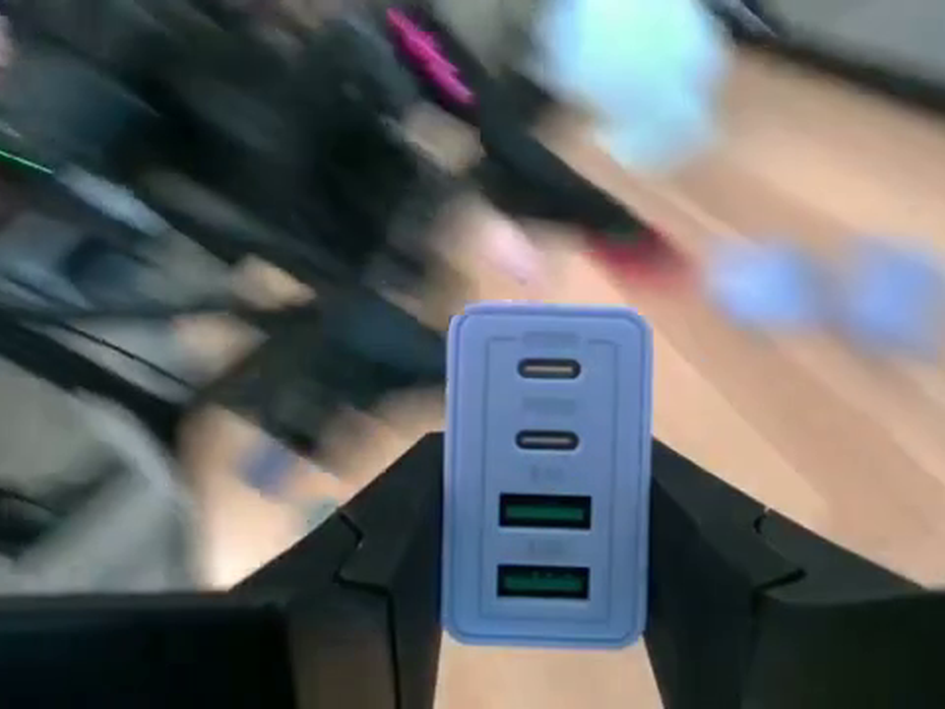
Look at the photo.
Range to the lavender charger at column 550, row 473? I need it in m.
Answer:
0.085
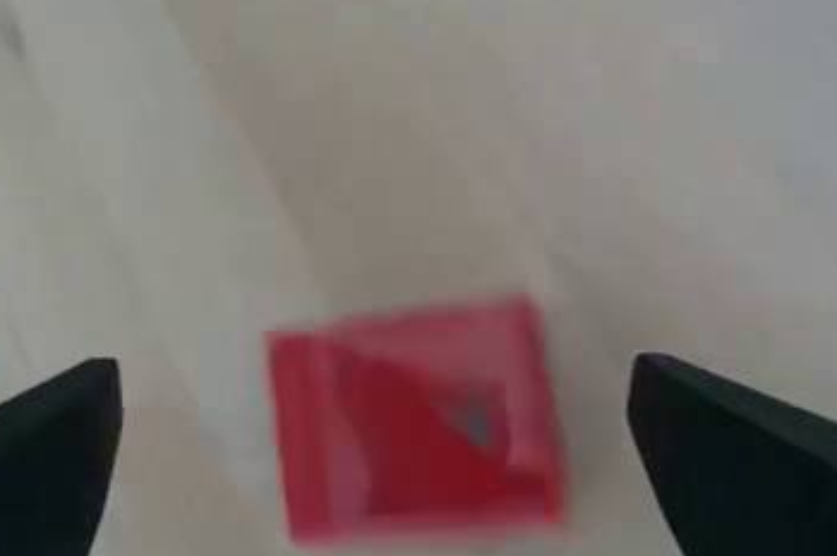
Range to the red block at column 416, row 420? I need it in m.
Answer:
0.153
